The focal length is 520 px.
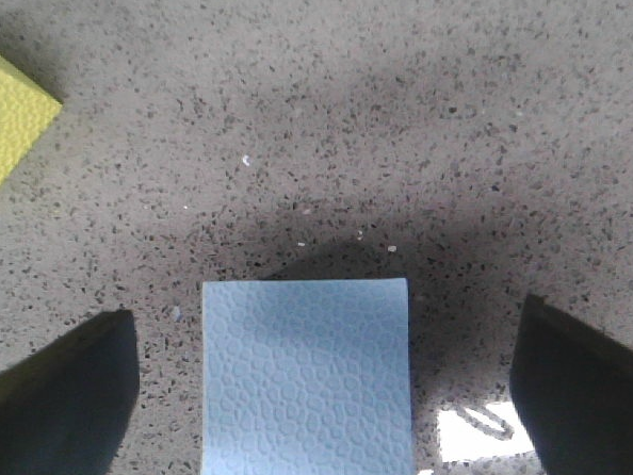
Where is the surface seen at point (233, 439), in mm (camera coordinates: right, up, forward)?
(-23, -56, 147)

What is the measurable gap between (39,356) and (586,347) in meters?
0.08

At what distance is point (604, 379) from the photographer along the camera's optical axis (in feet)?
0.25

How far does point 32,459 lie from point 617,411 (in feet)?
0.26

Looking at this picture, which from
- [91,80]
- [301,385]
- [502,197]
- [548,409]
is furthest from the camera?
[91,80]

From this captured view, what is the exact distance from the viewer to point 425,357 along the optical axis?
20.1cm

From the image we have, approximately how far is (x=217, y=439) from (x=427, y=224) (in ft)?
0.36

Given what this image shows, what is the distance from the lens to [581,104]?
0.20 meters

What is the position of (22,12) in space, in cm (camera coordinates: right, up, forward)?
(-13.4, 10.3, 23.9)

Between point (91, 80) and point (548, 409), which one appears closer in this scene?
point (548, 409)

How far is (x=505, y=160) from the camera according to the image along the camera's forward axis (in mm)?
205

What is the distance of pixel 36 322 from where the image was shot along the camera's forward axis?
8.80 inches

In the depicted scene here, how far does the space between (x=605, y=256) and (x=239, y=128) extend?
15.3cm

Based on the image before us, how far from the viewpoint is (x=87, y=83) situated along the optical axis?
0.23m

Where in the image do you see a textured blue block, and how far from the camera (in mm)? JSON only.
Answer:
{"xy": [306, 389], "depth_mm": 146}

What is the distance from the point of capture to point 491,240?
0.664ft

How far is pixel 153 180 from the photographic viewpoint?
0.732 feet
